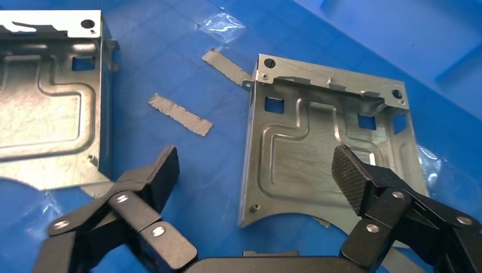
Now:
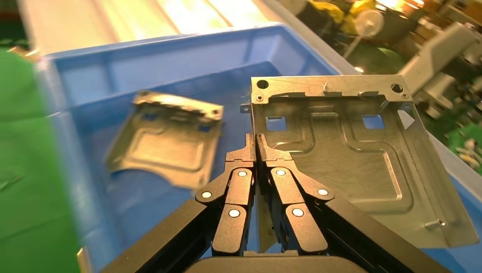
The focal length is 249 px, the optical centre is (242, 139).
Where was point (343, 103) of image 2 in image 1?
moved
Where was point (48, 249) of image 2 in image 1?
out of view
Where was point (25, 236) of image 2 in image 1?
out of view
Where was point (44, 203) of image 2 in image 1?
out of view
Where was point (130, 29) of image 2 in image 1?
out of view
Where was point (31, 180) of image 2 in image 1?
out of view
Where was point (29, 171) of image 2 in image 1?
out of view
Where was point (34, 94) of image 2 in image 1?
out of view
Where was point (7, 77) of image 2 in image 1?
out of view
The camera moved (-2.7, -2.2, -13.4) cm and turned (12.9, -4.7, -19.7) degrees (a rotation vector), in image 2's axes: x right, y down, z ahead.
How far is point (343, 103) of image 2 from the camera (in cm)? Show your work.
Match in image 1: it moved, so can't triangulate
Depth by eye: about 20.7 cm
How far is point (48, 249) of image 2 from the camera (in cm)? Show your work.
Match in image 1: out of view, so can't triangulate
Depth by eye: about 42.1 cm
